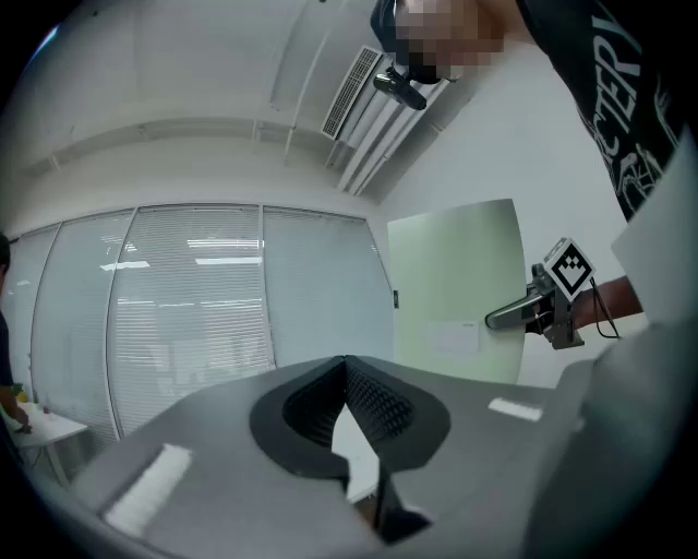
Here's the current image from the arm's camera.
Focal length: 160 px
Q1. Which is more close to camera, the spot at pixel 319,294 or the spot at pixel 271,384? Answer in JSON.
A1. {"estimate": "spot at pixel 271,384"}

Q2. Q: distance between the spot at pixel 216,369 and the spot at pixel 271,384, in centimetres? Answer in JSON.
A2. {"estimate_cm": 102.8}

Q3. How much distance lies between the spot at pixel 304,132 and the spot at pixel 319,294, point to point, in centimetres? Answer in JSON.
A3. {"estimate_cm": 200.0}

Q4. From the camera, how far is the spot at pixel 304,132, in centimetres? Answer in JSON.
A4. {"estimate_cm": 161.1}

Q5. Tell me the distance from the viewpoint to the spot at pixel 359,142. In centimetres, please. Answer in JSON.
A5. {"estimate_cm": 137.8}

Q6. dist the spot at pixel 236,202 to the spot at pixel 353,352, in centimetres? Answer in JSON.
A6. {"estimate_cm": 146.1}

